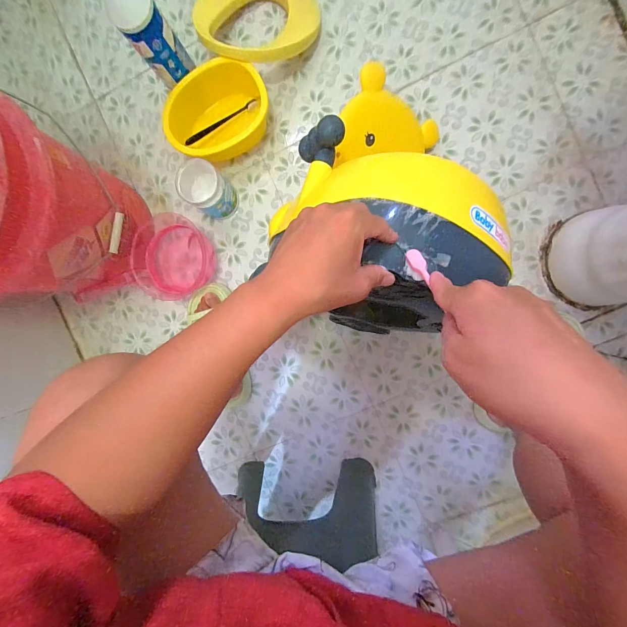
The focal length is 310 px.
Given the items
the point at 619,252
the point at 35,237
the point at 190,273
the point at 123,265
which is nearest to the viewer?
the point at 35,237

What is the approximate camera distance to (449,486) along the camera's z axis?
701mm

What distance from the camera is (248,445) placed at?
2.439 ft

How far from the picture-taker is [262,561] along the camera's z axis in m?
0.379

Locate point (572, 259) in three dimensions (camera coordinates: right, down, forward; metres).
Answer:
(0.494, -0.104, 0.595)

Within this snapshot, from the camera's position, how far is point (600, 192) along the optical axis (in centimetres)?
64.6

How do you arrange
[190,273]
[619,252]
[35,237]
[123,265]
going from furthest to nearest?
[190,273], [123,265], [619,252], [35,237]

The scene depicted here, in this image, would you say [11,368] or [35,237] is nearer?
[35,237]

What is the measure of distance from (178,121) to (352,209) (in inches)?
23.51

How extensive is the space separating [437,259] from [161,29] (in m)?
0.612

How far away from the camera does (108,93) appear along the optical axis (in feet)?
2.385

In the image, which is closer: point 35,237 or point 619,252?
point 35,237

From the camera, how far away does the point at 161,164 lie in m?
0.721

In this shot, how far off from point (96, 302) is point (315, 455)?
64.1 cm

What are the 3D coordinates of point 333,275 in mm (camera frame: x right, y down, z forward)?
(15, -28, 232)

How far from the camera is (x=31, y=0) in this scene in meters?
0.731

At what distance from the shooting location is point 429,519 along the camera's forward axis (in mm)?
715

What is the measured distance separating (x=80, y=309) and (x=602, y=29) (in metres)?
1.305

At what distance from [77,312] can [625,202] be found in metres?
1.242

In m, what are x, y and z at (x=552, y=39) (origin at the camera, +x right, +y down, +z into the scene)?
(0.494, -0.568, 0.645)

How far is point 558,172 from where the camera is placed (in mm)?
654

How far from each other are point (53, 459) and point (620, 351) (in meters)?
0.959

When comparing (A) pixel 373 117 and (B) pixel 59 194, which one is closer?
(B) pixel 59 194
